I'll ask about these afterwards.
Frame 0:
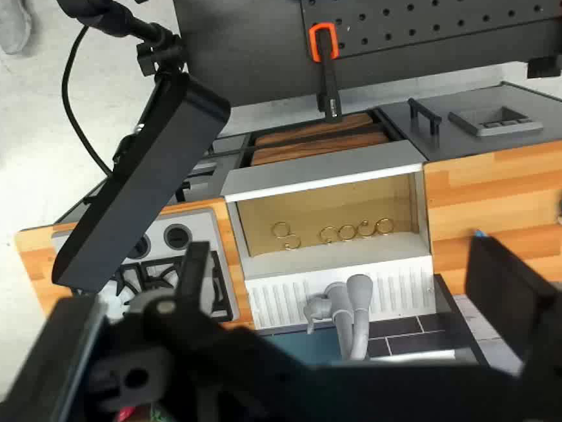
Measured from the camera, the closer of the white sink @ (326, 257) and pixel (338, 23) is pixel (338, 23).
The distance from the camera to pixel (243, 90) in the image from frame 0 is 573 mm.
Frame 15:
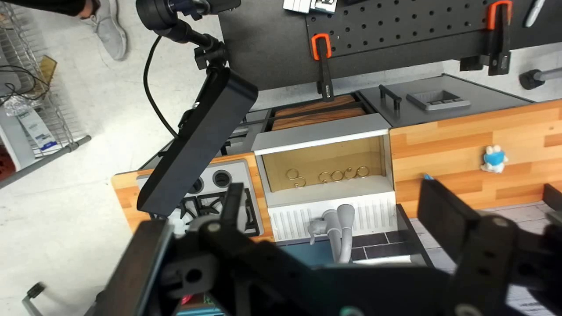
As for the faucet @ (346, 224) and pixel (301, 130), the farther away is pixel (301, 130).
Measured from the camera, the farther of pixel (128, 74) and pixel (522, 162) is pixel (128, 74).
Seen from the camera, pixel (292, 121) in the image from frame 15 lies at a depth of 1114 mm.
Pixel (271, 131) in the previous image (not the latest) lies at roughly 1357 mm from the camera.
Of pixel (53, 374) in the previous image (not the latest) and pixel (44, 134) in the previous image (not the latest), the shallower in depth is pixel (53, 374) in the previous image (not the latest).
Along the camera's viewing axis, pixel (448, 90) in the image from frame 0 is 1316 mm out.
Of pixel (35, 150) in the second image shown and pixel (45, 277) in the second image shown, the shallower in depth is pixel (35, 150) in the second image shown.
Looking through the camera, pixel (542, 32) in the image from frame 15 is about 512 mm away.
